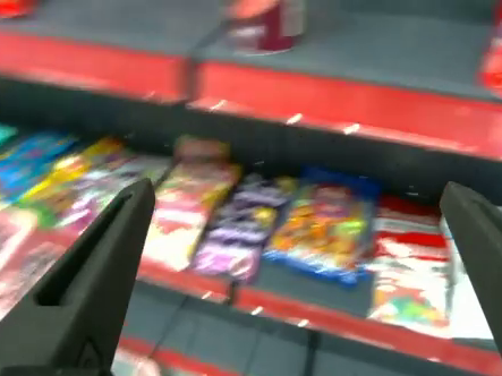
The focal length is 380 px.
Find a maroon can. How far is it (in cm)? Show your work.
Location: (269, 20)
Endpoints: (231, 27), (304, 27)
Apparent size = 304 - 231 = 73 px
Physical size ≈ 6.5 cm
Depth = focal length · physical size / apparent size = 380 · 6.5 / 73 = 33.8 cm
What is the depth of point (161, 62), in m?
0.34
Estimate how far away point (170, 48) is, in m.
0.35
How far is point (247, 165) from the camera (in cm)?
80.4
